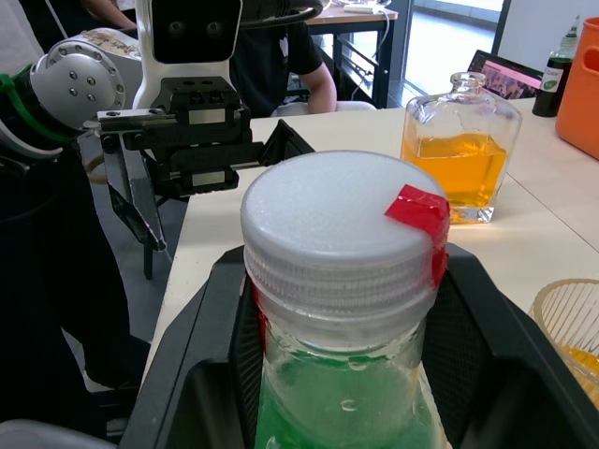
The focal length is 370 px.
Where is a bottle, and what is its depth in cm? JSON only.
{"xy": [340, 273], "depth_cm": 5.6}
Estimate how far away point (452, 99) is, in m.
0.333
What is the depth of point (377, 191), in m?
0.067
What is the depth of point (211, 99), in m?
0.178
